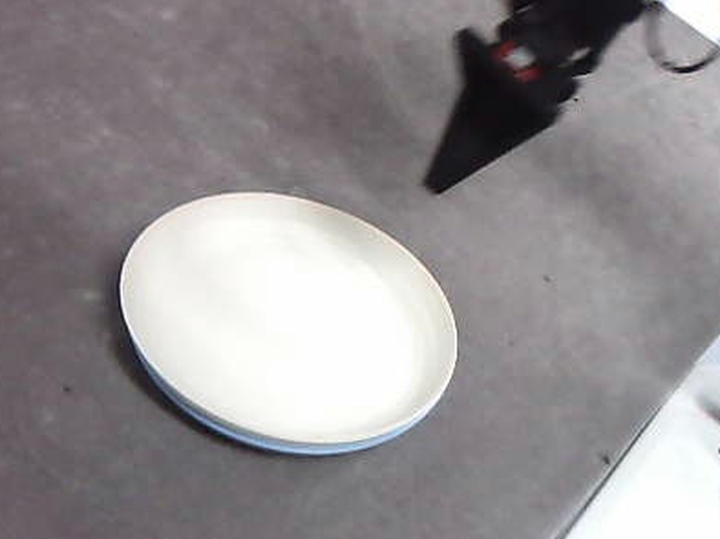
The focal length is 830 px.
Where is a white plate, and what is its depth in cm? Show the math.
Location: (287, 317)
Endpoints: (120, 270), (450, 379)
Size in pixels = √((450 - 120)² + (379 - 270)²) = 348 px
Real size ≈ 20.7 cm
Distance = focal length · real size / size in pixels = 830 · 20.7 / 348 = 49.4 cm
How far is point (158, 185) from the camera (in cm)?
57.5
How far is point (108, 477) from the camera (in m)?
0.439
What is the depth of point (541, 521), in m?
0.516
